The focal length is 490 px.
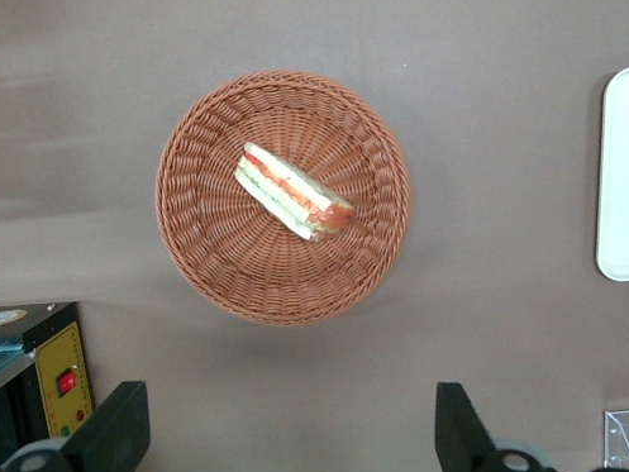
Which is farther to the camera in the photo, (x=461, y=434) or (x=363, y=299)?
(x=363, y=299)

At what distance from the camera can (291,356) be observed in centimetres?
65.3

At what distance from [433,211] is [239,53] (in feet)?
0.999

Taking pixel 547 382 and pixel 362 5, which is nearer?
pixel 362 5

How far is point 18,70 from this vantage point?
59.7 cm

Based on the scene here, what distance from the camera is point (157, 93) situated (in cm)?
59.7

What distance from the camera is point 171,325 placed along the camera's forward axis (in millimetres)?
649

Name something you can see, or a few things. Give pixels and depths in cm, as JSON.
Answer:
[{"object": "sandwich", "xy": [294, 191], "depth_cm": 51.0}, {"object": "basket", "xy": [196, 239], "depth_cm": 60.4}]

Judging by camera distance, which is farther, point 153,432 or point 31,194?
point 153,432

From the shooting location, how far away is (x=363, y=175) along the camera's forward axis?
0.593 meters

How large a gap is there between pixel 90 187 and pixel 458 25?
0.491 metres

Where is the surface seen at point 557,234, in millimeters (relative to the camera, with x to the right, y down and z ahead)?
(311, -2, 614)

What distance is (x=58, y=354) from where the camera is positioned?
58.7 centimetres

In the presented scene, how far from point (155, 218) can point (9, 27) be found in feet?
0.912

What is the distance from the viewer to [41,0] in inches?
22.93

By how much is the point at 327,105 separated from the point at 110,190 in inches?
11.43

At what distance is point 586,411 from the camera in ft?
2.149

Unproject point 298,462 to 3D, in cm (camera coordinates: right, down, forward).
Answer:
(-2.2, 31.4, 68.0)
